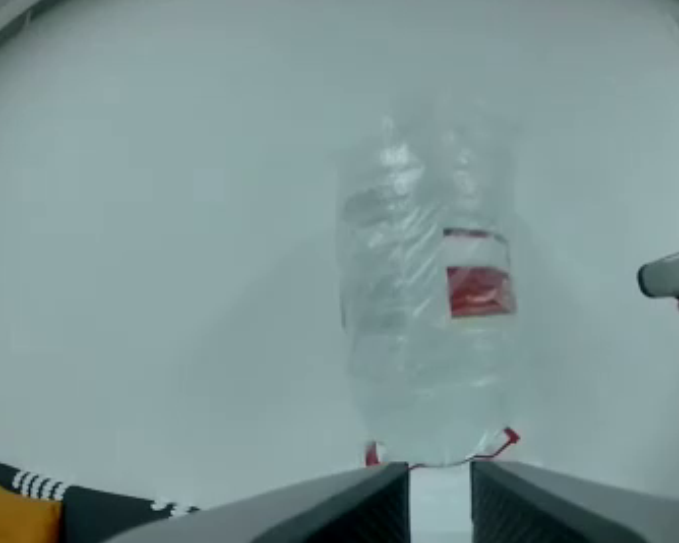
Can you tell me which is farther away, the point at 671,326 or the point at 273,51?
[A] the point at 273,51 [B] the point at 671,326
A
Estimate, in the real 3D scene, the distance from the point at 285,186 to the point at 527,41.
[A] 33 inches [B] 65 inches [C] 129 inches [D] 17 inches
A
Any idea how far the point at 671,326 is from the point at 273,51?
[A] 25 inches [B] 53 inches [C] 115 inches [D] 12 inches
B
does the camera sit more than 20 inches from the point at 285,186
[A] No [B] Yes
B
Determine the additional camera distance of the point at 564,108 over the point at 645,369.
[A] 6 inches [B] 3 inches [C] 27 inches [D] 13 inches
A
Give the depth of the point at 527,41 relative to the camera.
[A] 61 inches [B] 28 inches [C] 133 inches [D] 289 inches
B
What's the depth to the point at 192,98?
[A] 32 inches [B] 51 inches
A
